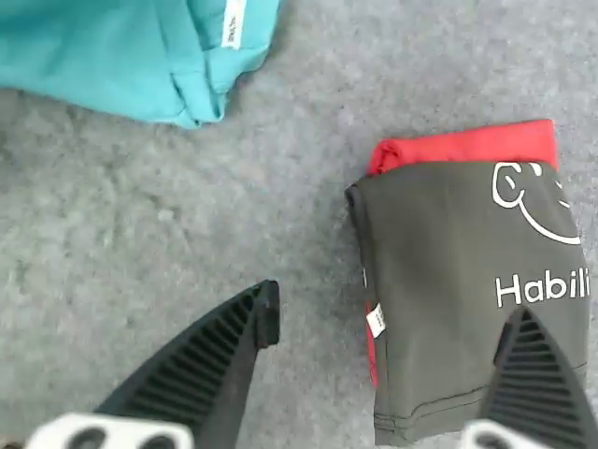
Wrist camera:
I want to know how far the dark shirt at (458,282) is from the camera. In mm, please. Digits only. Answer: 251
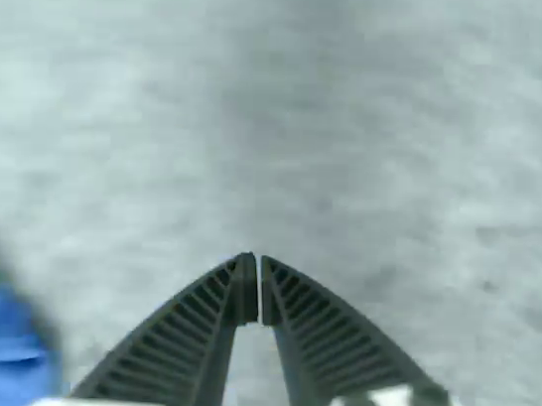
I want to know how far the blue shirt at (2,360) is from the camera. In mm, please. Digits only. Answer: 189
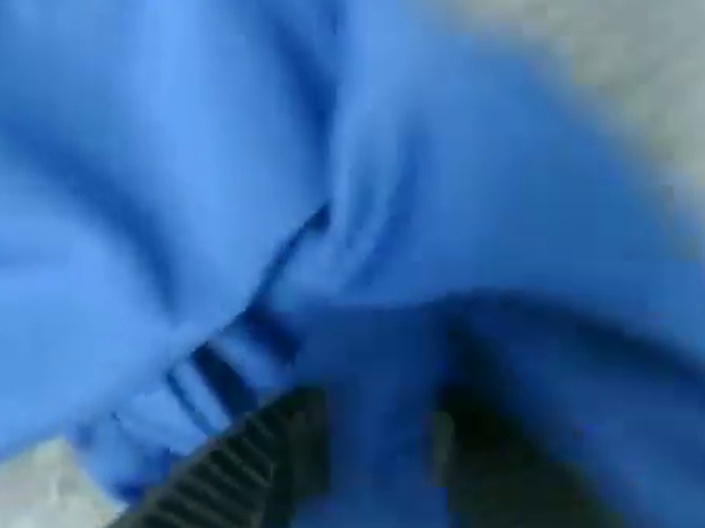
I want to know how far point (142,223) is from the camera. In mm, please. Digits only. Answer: 150
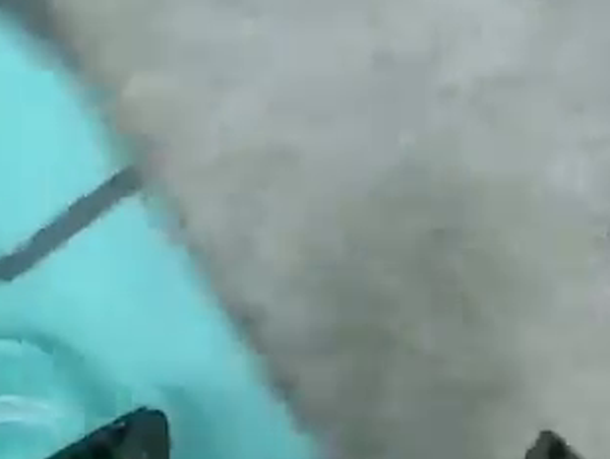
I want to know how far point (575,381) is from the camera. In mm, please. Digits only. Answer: 217
